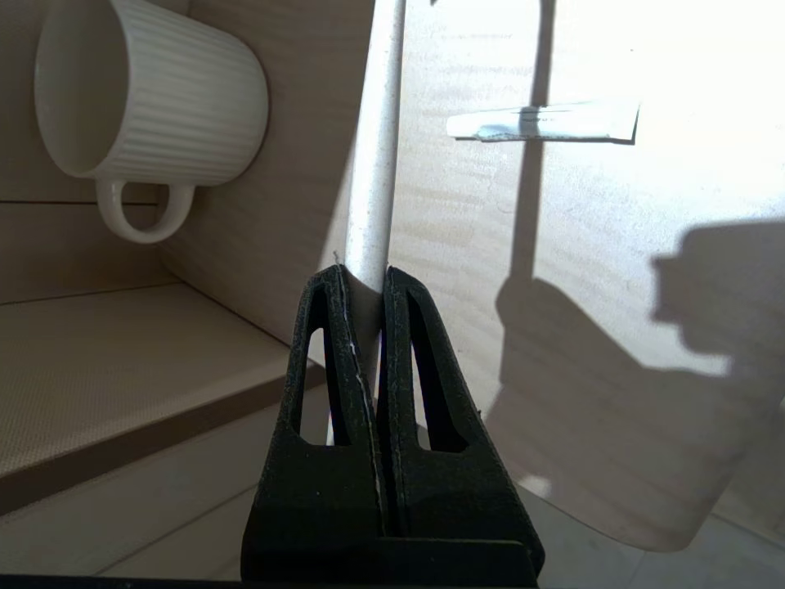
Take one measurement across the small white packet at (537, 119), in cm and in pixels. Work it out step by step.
Actual size ≈ 7.5 cm
Edges: (448, 118), (637, 121)
Size in the image = √((637 − 448)² + (121 − 118)²) = 189 px
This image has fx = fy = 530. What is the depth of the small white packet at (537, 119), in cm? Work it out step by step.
Distance from the camera = focal length × actual size ÷ size in the image = 530 × 7.5 ÷ 189 = 21.0 cm
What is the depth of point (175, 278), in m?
0.38
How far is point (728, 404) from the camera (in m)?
0.20
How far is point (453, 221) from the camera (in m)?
0.25
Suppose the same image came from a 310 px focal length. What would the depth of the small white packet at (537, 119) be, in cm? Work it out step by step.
Distance from the camera = focal length × actual size ÷ size in the image = 310 × 7.5 ÷ 189 = 12.3 cm
